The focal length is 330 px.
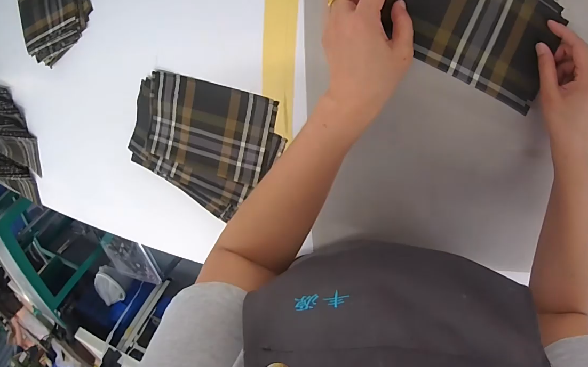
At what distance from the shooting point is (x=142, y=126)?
1.502 ft

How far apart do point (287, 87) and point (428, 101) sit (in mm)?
162

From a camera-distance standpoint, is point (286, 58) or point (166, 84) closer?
point (286, 58)

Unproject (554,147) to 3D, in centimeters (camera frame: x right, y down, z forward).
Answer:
(26.1, -3.9, 25.4)

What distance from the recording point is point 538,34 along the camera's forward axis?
9.64 inches

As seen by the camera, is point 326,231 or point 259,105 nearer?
point 259,105

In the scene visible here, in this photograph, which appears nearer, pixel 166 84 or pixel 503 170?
pixel 503 170

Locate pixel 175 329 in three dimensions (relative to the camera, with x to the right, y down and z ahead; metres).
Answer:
(-0.094, 0.111, 0.223)

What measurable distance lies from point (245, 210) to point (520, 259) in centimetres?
39.4

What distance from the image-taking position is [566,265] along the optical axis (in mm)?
255

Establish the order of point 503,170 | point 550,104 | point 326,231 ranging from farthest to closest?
point 326,231
point 503,170
point 550,104

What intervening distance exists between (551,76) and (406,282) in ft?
0.822

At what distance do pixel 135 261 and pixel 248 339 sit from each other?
123.3 centimetres

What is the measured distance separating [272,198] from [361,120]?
0.351 feet

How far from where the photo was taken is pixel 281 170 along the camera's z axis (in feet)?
1.001

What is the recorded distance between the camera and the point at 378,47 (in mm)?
245

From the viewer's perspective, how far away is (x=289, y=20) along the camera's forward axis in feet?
1.079

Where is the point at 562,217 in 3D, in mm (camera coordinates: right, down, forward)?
(282, 36, 262)

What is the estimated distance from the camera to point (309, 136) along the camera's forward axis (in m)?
0.298

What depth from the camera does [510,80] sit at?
0.277 m

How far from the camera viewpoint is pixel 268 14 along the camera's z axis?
33.3 centimetres

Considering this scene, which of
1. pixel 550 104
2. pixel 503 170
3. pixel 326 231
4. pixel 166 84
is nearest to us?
pixel 550 104

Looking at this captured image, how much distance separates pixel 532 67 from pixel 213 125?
392mm
